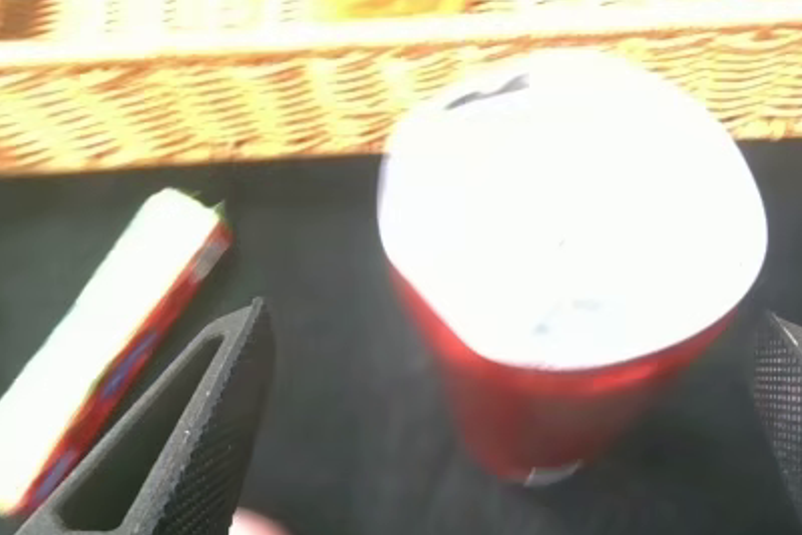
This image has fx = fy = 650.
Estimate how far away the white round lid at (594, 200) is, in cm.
10.8
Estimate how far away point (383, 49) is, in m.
0.214
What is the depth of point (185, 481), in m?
0.090
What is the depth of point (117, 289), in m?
0.247
